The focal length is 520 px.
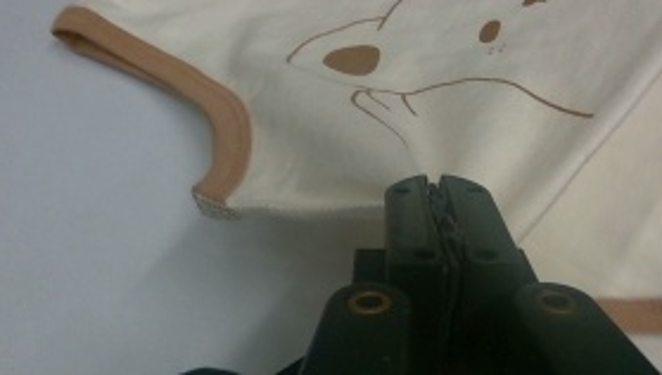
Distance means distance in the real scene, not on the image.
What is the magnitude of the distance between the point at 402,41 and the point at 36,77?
0.484ft

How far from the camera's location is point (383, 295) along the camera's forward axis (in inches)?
2.89

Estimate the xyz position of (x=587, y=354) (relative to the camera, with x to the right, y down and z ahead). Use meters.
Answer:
(0.031, 0.020, 0.058)

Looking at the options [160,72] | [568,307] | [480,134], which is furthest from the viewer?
[160,72]

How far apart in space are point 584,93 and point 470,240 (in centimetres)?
10.8

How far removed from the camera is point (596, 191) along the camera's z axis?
0.175 metres

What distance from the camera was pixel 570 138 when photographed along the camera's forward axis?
152 millimetres

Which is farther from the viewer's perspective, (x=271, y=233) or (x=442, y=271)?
(x=271, y=233)

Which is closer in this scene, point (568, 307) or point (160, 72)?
point (568, 307)

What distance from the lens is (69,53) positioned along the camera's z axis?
0.737 ft

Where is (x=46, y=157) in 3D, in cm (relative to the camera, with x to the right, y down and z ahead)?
(-10.4, -1.1, 20.0)

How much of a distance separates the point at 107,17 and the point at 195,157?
0.270ft

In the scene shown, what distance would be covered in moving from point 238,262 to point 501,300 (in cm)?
11.5

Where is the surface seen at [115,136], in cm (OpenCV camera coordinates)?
(-8.0, -1.9, 20.3)

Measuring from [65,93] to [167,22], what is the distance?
5.1 cm

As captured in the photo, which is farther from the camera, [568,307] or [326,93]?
[326,93]

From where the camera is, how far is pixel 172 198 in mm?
188

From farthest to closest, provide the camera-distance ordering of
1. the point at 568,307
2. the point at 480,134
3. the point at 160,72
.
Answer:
the point at 160,72 > the point at 480,134 > the point at 568,307

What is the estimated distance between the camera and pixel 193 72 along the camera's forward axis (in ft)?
0.693

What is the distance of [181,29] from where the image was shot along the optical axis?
0.743 feet

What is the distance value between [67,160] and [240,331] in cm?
9.5

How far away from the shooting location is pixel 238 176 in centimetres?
18.0

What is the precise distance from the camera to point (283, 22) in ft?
0.727
